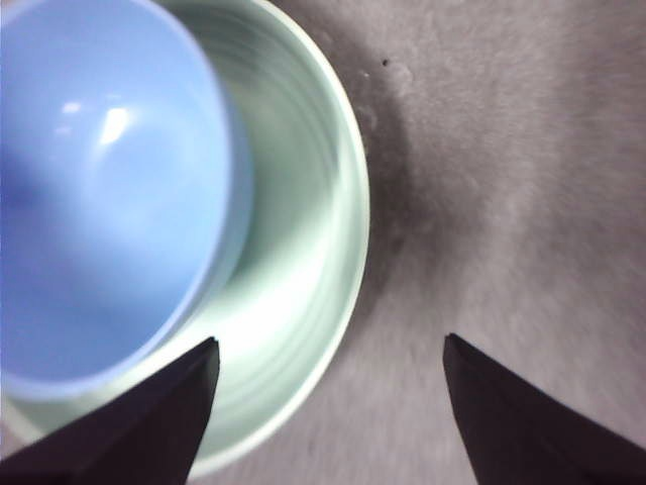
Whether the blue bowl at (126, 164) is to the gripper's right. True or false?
false
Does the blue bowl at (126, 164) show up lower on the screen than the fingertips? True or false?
False.
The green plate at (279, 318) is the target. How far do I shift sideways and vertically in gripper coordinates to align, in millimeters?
It's 23 mm to the left and 27 mm down in the gripper's frame.
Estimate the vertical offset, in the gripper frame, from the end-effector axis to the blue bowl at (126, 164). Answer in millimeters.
For the arm to point straight at the blue bowl at (126, 164), its up/down shift in the gripper's own frame is 29 mm up.
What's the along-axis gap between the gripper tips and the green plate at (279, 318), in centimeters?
Approx. 6.2 cm.
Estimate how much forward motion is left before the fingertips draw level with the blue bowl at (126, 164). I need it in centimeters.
About 10.4 cm along the axis.
